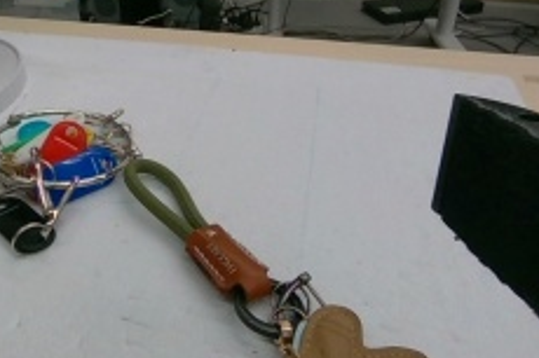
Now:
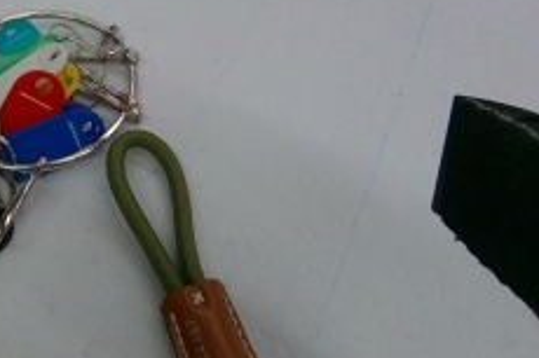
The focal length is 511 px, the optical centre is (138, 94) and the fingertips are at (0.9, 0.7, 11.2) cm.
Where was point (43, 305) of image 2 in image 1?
[90, 274]
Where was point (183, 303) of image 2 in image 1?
[201, 237]
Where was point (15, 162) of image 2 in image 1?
[56, 180]
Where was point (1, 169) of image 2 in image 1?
[45, 186]
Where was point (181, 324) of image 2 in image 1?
[203, 250]
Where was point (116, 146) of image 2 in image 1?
[129, 167]
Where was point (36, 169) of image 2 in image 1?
[72, 185]
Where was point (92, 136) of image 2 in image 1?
[108, 168]
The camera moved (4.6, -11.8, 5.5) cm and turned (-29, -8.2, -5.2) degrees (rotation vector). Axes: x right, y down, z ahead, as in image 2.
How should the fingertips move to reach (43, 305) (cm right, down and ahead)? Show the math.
Match in image 1: (90, 274)
Lens distortion: small
Without the rotation = (90, 274) rotated by (29, 8.2, 5.2) degrees = (162, 6)
Parallax in y = 6 − 305 = -299 px
Pixels from centre = 6 − 94 = -88 px
Depth = (focal length × move down − pixels from centre × move ahead) ÷ parallax = (511 × (-11.8) − (-88) × 5.5) ÷ (-299) = (-6029.8 − (-484)) ÷ (-299) = -5545.8 ÷ (-299) = 18.5 cm
Right of the camera = (x − centre x) × depth ÷ focal length = (43 − 138) × 18.5 ÷ 511 = -3.4 cm
Down from the camera = (y − centre y) × depth ÷ focal length = (305 − 94) × 18.5 ÷ 511 = 7.6 cm
Offset = (right, down, depth) − fingertips = (-3.4, 7.6, 18.5) − (0.9, 0.7, 11.2) = (-4.3, 6.9, 7.3) cm
Would closing now pinch that exact spot? no
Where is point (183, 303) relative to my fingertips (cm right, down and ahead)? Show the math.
Match in image 1: (201, 237)
Lens distortion: small
Without the rotation = (201, 237) rotated by (29, 8.2, 5.2) degrees = (276, -18)
Parallax in y = -18 − 303 = -321 px
Pixels from centre = -18 − 94 = -112 px
Depth = (focal length × move down − pixels from centre × move ahead) ÷ parallax = (511 × (-11.8) − (-112) × 5.5) ÷ (-321) = (-6029.8 − (-616)) ÷ (-321) = -5413.8 ÷ (-321) = 16.9 cm
Right of the camera = (x − centre x) × depth ÷ focal length = (183 − 138) × 16.9 ÷ 511 = 1.5 cm
Down from the camera = (y − centre y) × depth ÷ focal length = (303 − 94) × 16.9 ÷ 511 = 6.9 cm
Offset = (right, down, depth) − fingertips = (1.5, 6.9, 16.9) − (0.9, 0.7, 11.2) = (0.6, 6.2, 5.7) cm
Would closing now pinch that exact spot? no
